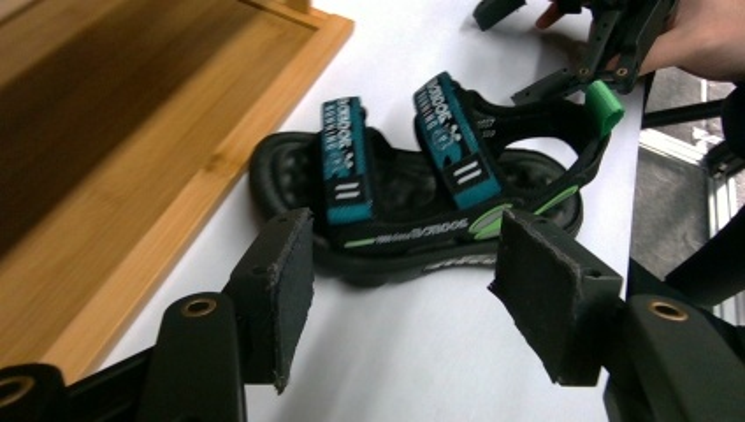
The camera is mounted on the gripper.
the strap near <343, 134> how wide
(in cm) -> Close to 2.1 cm.
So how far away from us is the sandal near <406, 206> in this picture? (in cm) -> I'd say 18.7 cm.
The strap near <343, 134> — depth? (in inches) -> Approximately 7.1 in.
